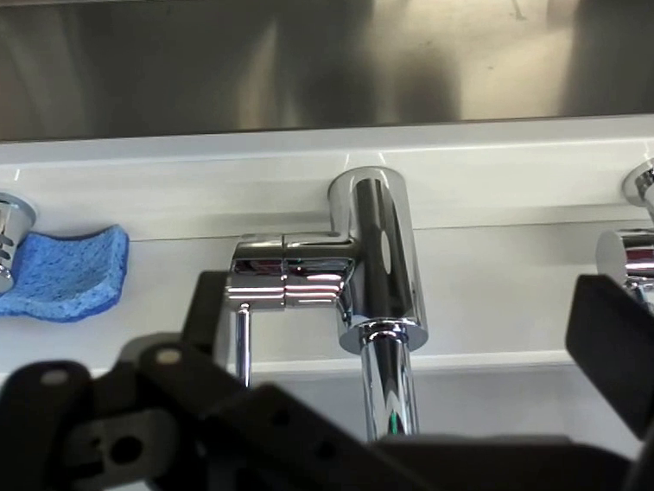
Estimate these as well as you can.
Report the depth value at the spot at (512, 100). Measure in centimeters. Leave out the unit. 42.1
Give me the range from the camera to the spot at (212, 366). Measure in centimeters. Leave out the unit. 11.2
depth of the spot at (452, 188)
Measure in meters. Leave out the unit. 0.437
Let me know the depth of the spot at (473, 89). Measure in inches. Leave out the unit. 16.8
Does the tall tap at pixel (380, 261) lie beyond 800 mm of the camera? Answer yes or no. No
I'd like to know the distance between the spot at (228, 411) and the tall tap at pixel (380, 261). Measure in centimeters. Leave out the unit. 29.1
